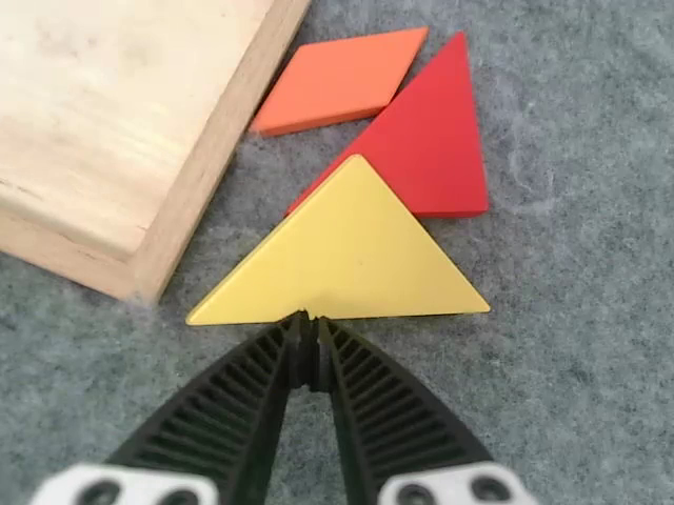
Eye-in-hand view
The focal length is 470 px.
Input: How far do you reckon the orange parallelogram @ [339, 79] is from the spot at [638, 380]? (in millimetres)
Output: roughly 156 millimetres
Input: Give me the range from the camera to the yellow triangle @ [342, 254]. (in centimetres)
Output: roughly 14.0 centimetres
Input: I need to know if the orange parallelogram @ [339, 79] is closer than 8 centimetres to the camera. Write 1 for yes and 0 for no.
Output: 0
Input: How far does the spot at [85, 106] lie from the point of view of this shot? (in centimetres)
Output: roughly 13.9 centimetres
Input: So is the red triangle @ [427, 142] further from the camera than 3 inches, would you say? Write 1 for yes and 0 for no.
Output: 1
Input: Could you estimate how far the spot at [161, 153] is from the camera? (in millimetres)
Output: roughly 142 millimetres
